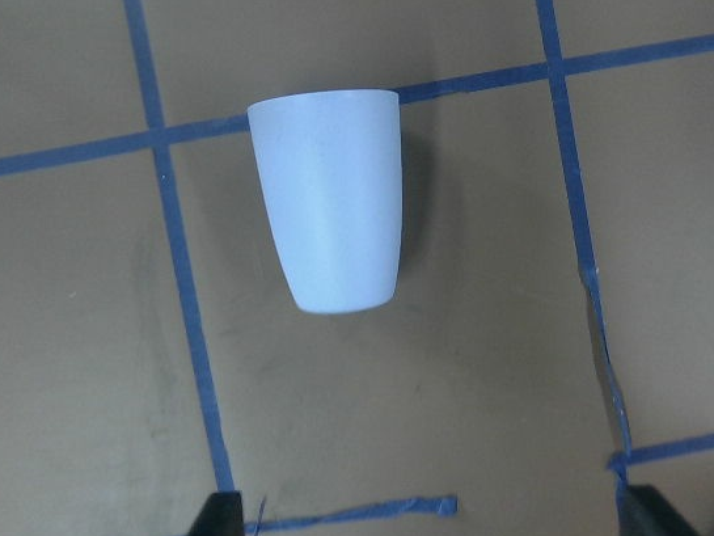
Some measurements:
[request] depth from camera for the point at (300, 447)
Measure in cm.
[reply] 36.7
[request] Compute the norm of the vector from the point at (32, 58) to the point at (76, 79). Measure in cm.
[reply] 2.8
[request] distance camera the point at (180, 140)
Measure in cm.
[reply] 36.0
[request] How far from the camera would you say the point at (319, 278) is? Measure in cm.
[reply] 30.7
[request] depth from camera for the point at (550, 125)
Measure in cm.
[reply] 36.0
